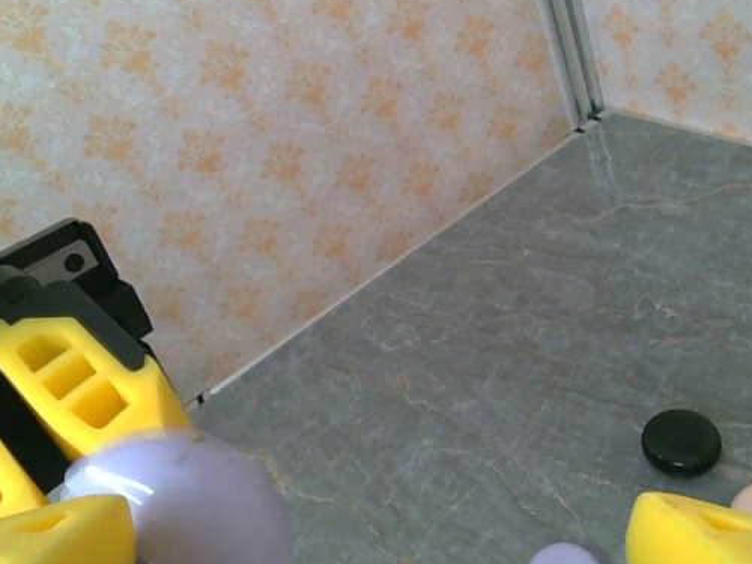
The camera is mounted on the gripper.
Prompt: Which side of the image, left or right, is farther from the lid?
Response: right

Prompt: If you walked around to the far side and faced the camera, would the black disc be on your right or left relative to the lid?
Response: left

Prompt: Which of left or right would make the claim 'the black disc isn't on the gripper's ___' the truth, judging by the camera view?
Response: left

